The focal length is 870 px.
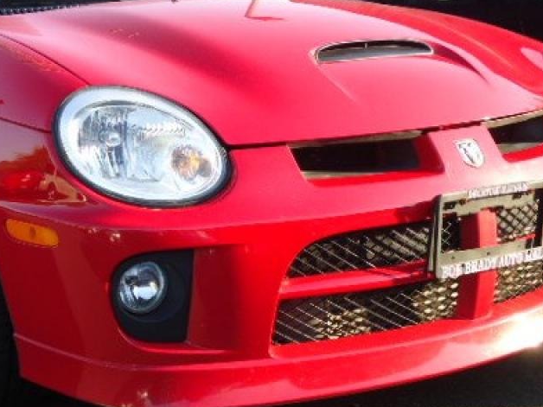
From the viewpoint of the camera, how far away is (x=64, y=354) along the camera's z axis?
183 centimetres

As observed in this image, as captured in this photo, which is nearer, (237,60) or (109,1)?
(237,60)

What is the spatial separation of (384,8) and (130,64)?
3.45 feet

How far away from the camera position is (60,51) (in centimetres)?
198

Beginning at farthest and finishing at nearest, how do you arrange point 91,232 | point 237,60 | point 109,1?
point 109,1
point 237,60
point 91,232

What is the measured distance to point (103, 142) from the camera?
1784mm

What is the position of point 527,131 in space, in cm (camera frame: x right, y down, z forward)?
(63, -18, 220)

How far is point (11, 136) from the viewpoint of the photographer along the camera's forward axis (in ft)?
6.05

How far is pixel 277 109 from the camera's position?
6.14ft

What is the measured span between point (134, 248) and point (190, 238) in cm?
11

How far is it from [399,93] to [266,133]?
14.3 inches

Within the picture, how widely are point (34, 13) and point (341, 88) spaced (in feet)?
3.18

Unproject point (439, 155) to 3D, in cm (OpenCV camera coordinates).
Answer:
(36, -10, 191)

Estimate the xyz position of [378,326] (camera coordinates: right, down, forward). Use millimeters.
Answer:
(233, 269, 1942)

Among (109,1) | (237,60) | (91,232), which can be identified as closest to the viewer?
(91,232)

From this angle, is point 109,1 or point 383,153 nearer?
point 383,153

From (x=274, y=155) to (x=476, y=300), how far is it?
0.58 metres

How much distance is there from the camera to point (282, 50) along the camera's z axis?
82.6 inches

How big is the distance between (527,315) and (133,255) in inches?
37.7

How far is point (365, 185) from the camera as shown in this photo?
1.83m

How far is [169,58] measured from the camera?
2.03 metres

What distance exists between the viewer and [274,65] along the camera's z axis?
2.02m

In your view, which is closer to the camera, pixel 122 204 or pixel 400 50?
pixel 122 204
